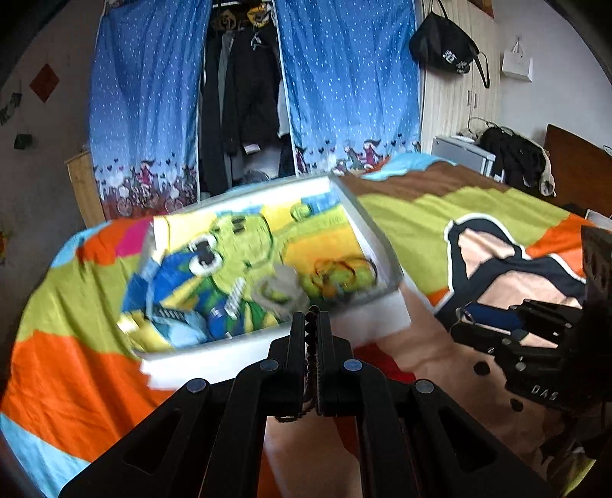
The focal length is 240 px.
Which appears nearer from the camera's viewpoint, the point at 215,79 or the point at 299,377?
the point at 299,377

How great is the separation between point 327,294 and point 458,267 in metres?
0.239

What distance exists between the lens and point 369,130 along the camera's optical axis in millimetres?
926

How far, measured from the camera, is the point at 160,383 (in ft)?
0.704

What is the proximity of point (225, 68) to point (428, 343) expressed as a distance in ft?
3.639

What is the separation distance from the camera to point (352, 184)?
17.72 inches

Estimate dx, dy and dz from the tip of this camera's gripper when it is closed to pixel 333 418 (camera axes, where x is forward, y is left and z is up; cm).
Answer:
(8.5, -2.9, -14.2)

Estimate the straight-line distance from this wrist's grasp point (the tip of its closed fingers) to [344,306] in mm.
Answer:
123

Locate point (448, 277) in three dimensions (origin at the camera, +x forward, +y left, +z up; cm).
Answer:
(33.4, -23.1, -3.1)

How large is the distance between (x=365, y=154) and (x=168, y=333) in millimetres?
1030

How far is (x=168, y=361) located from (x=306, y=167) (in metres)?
0.929

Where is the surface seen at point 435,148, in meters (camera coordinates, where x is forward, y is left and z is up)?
(1.039, -0.697, 0.598)

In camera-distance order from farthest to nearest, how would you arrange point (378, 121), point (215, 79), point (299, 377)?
point (378, 121) → point (215, 79) → point (299, 377)

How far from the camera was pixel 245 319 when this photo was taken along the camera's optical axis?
26.9cm

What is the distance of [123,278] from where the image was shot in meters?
0.322

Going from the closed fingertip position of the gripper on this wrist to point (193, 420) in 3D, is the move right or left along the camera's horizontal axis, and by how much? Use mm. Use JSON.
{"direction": "left", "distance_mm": 30}

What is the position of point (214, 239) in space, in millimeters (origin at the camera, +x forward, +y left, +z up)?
(358, 149, 30)

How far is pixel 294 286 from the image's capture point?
254 mm

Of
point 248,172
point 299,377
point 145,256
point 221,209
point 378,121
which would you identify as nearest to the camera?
point 299,377

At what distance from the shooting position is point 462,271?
33.5cm

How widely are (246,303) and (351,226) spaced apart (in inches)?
7.56

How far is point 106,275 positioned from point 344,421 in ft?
1.543

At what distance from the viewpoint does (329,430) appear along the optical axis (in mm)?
206

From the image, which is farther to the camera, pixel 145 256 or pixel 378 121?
pixel 378 121

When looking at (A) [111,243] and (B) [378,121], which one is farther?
(B) [378,121]

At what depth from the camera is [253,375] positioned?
6.7cm

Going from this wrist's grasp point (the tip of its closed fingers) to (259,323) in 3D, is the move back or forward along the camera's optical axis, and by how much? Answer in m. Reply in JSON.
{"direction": "forward", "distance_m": 0.135}
